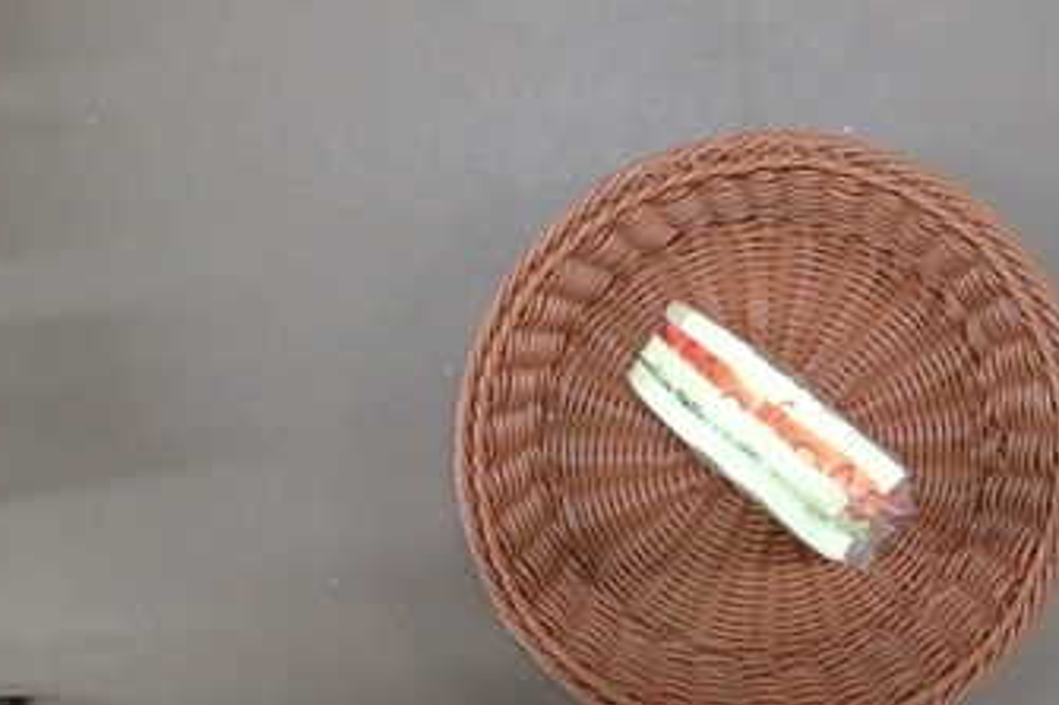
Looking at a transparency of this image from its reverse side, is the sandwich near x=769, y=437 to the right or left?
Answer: Left
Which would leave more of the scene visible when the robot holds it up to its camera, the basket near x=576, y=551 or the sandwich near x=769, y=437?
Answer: The sandwich
